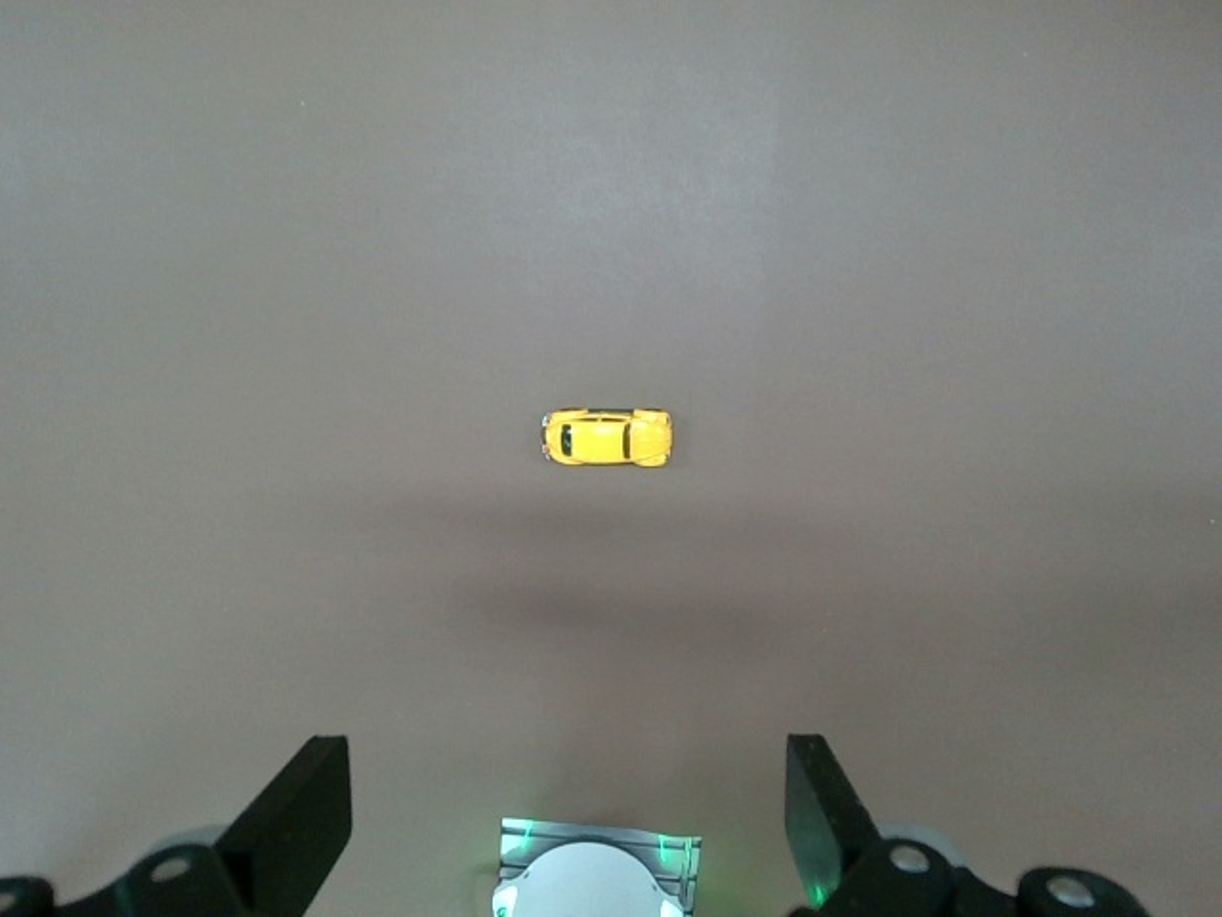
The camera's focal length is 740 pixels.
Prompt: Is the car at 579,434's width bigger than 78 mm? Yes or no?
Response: no

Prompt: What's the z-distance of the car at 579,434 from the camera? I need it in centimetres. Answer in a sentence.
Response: From the viewpoint of this photo, the car at 579,434 is 60.6 cm away.

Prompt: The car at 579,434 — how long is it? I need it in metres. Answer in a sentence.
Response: Tip to tip, the car at 579,434 measures about 0.106 m.

